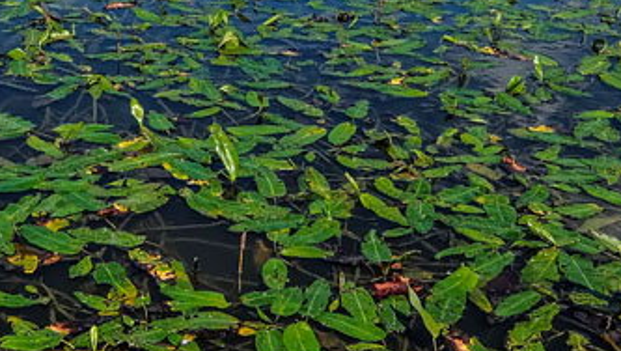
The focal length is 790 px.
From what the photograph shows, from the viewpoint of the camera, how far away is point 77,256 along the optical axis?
189 centimetres

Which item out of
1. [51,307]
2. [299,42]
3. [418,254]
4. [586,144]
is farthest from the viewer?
[299,42]

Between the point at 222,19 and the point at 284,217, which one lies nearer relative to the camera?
the point at 284,217

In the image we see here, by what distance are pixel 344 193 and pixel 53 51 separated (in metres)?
1.33

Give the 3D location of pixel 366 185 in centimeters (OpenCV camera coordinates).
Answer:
(15, 2, 228)

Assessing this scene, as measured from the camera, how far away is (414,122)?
8.62ft

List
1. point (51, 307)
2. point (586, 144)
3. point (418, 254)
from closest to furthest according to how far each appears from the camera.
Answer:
1. point (51, 307)
2. point (418, 254)
3. point (586, 144)

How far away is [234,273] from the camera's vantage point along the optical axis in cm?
192

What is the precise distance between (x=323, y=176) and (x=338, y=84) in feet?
2.11

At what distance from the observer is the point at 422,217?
7.08 feet

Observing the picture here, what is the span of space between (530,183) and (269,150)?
732 millimetres

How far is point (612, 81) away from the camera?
3.00 m

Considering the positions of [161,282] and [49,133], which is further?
[49,133]

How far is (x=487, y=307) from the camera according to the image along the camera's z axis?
190 cm

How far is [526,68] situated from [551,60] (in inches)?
4.3

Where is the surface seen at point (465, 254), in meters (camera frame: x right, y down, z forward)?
(0.36, 0.19, 2.06)

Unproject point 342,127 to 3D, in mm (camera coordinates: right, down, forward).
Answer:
(91, -151, 2507)

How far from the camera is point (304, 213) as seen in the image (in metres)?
2.14

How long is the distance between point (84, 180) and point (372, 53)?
1.38 meters

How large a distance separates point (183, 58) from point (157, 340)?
1.45 meters

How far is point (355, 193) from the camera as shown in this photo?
2224 millimetres

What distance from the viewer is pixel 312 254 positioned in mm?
1980

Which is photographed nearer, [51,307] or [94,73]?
[51,307]
